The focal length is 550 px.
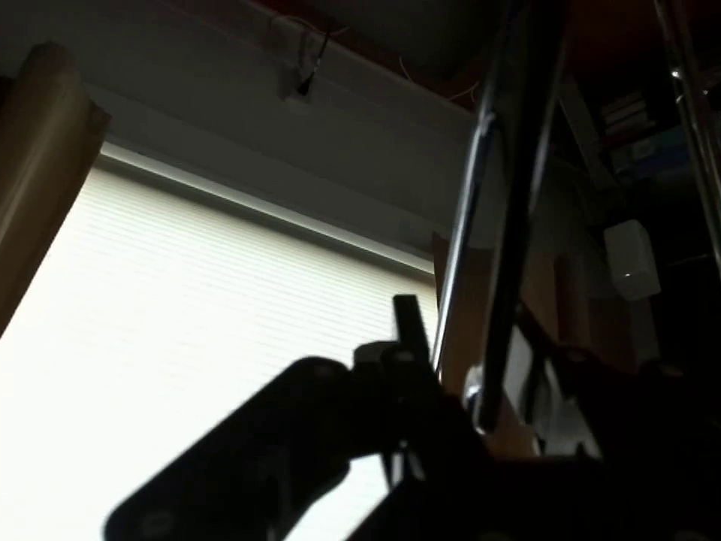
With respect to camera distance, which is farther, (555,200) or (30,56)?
(555,200)

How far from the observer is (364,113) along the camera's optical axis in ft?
5.58

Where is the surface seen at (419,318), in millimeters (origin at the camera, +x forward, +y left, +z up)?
(150, -16, -13)

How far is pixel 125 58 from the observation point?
1.32 m

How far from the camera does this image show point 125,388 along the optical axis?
1.02 m

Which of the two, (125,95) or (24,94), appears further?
(125,95)

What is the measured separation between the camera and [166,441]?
1022mm

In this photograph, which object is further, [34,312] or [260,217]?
[260,217]

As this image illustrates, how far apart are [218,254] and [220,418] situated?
14.20 inches

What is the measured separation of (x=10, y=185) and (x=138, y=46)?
62.8cm

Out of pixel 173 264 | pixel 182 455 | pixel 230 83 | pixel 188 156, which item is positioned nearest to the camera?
pixel 182 455

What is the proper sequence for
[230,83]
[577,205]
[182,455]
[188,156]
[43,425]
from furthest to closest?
1. [577,205]
2. [230,83]
3. [188,156]
4. [43,425]
5. [182,455]

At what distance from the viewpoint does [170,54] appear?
140.1 centimetres

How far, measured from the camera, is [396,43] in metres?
1.31

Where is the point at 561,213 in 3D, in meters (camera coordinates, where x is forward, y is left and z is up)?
(1.948, -0.707, 0.200)

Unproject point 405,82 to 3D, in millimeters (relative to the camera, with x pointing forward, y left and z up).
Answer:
(1861, -151, 634)

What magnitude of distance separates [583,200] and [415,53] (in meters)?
0.95

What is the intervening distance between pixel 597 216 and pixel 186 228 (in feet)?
4.30

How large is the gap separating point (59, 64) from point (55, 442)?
0.67m

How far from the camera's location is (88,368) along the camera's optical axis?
3.286 ft

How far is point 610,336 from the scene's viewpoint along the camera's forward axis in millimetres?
1574

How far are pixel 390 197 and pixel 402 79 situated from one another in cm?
51.0

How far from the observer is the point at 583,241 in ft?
6.12
